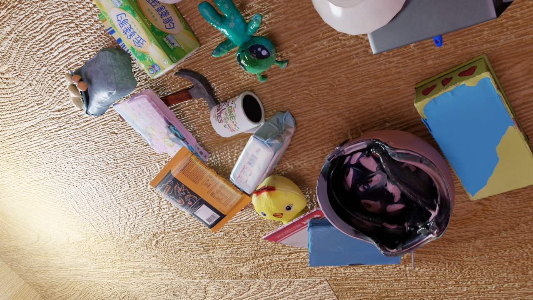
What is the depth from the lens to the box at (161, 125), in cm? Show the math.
Edges: (137, 93), (205, 161)
Actual size across the line of sight: about 24.0 cm
Size in pixels = sqrt((205 - 137)^2 + (161 - 93)^2) = 96 px
Focal length: about 380 px
Distance from the camera = focal length * actual size / size in pixels = 380 * 24.0 / 96 = 95.0 cm
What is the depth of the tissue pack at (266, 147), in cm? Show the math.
Edges: (288, 110), (239, 188)
Actual size across the line of sight: about 19.8 cm
Size in pixels = sqrt((288 - 239)^2 + (188 - 110)^2) = 92 px
Distance from the camera = focal length * actual size / size in pixels = 380 * 19.8 / 92 = 81.8 cm
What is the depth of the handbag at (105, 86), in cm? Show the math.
Edges: (71, 98), (131, 58)
Actual size across the line of sight: about 16.5 cm
Size in pixels = sqrt((131 - 71)^2 + (98 - 58)^2) = 72 px
Distance from the camera = focal length * actual size / size in pixels = 380 * 16.5 / 72 = 87.1 cm
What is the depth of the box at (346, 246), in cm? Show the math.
Edges: (308, 259), (401, 257)
Actual size across the line of sight: about 21.7 cm
Size in pixels = sqrt((401 - 308)^2 + (259 - 257)^2) = 93 px
Distance from the camera = focal length * actual size / size in pixels = 380 * 21.7 / 93 = 88.7 cm
